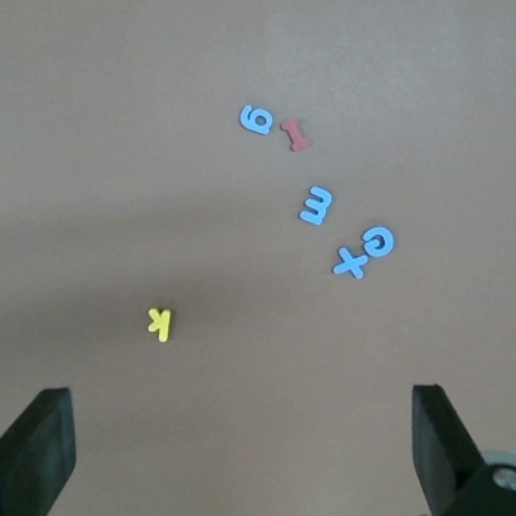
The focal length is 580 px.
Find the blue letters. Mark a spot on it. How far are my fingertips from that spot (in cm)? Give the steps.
Where the fingertips would meet: at (245, 394), depth ≈ 16.4 cm
Blue letters: at (314, 204), depth ≈ 61.2 cm
Ahead = object depth - fingertip depth = 61.2 - 16.4 = 44.8 cm
Right of the fingertips ≈ 4.4 cm
Down from the fingertips ≈ -3.9 cm
Distance = sqrt(ahead^2 + right^2 + down^2) = sqrt(44.8^2 + 4.4^2 + (-3.9)^2) = 45.2 cm
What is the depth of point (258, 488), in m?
0.652
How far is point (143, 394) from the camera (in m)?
0.638
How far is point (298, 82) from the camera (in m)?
0.605
